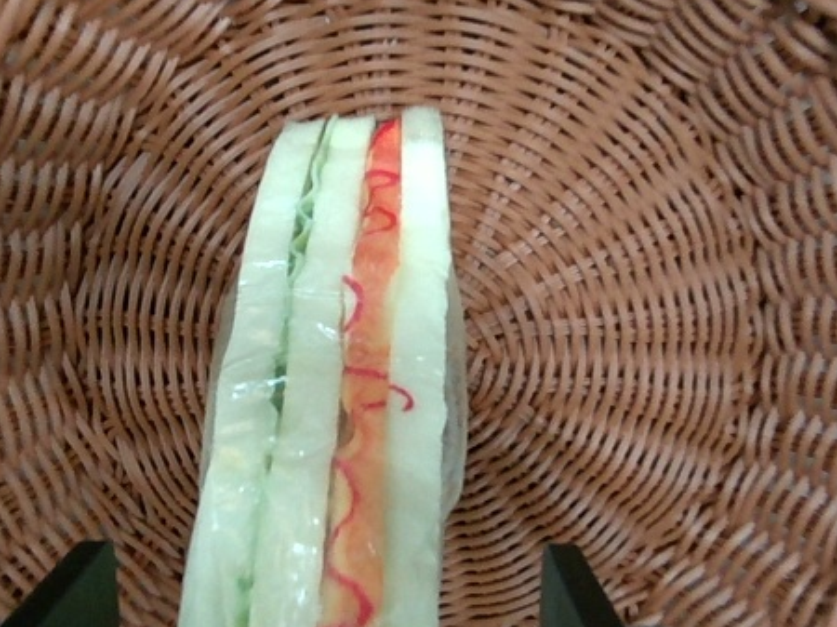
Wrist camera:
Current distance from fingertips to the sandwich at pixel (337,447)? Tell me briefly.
Right now, the sandwich at pixel (337,447) is 32 mm from the gripper tips.

